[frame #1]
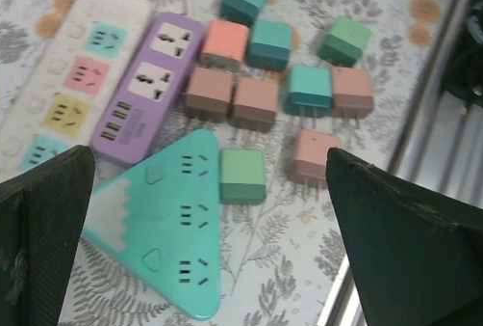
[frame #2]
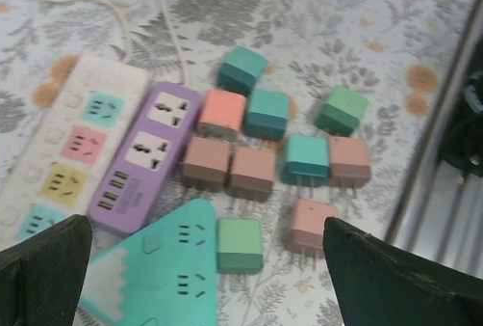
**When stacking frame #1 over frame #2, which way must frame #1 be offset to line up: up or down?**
Down

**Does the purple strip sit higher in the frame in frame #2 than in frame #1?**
No

